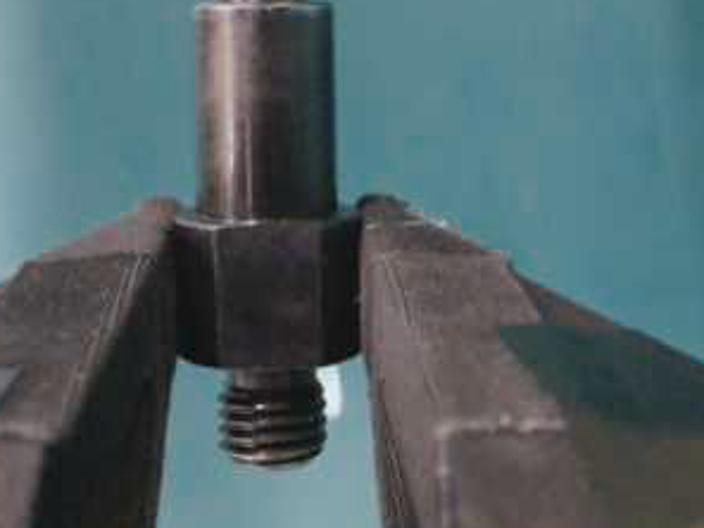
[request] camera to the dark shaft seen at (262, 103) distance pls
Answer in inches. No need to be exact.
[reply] 6
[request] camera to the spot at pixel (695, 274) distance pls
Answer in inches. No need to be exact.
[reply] 8
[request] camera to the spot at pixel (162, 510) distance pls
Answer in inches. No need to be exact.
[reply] 8
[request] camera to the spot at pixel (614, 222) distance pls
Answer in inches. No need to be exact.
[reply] 8
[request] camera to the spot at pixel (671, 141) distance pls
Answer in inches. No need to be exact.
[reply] 8
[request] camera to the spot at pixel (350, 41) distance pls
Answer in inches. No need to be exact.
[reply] 8
